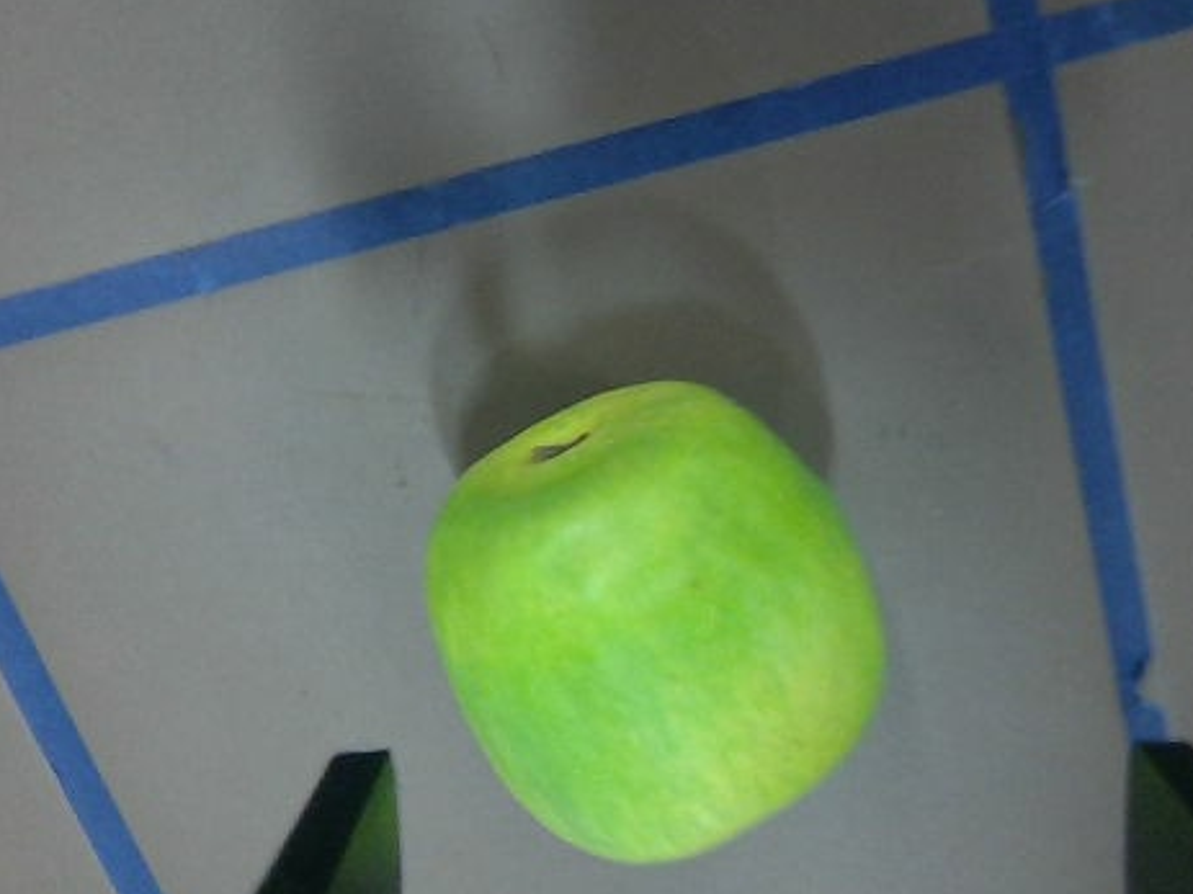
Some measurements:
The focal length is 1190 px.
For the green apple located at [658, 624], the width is 0.075 m.
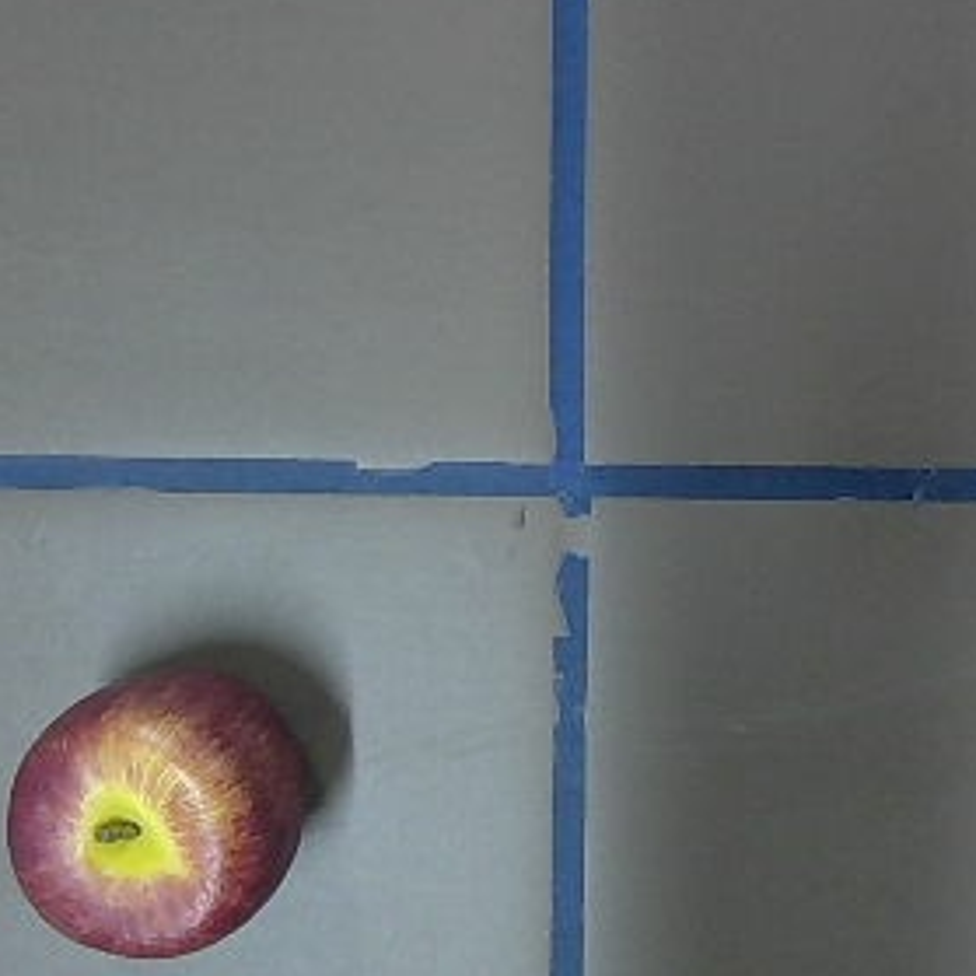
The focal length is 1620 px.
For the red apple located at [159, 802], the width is 0.081 m.
